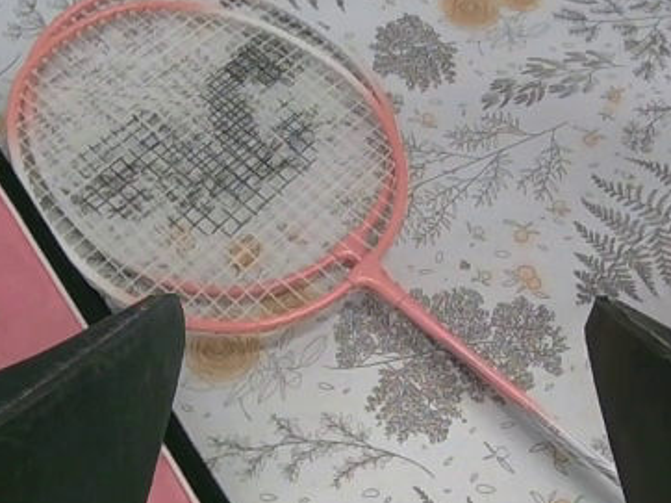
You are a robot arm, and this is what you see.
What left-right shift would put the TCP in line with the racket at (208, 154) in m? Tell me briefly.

0.111 metres left.

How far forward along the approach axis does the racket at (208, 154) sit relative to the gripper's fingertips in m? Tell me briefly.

Looks like 0.228 metres.

